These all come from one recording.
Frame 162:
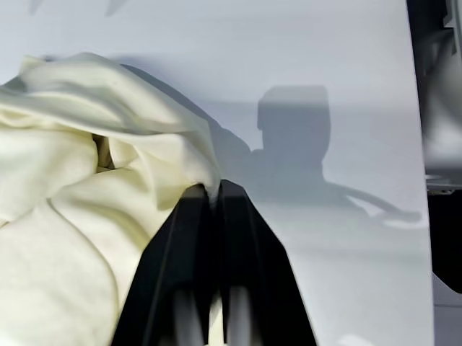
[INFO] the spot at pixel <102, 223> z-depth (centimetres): 11
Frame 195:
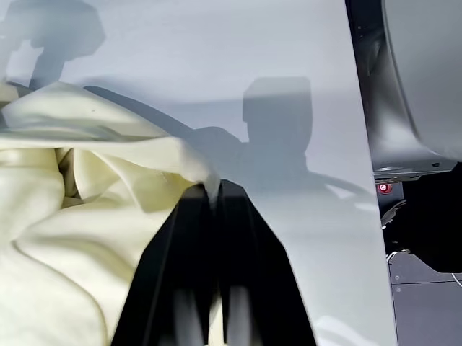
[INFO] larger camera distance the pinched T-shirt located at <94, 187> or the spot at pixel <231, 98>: spot at pixel <231, 98>
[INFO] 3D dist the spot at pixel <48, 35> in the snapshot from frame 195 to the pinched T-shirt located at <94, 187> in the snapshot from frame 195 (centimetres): 16
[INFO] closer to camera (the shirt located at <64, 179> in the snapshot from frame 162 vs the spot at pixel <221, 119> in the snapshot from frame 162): shirt located at <64, 179> in the snapshot from frame 162
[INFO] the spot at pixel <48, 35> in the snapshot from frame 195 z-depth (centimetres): 19
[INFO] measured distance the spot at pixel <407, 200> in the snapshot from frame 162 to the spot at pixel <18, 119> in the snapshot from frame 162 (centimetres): 24
